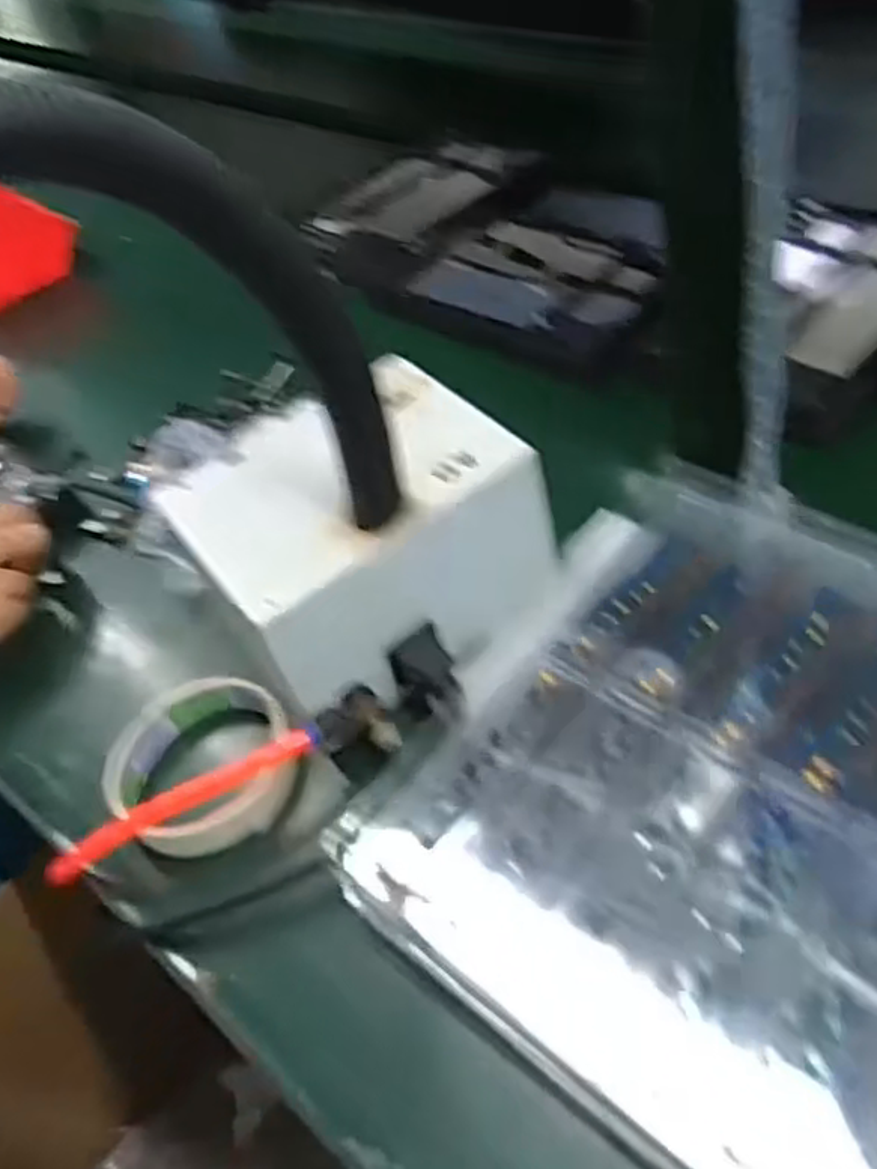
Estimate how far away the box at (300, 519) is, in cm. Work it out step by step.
Endpoints: (260, 648), (537, 452)
Physical span ≈ 18.0 cm
Apparent span = √((537 - 260)² + (648 - 452)²) = 339 px
Focal length ≈ 930 px
Distance = focal length · physical span / apparent span = 930 · 18.0 / 339 = 49.4 cm
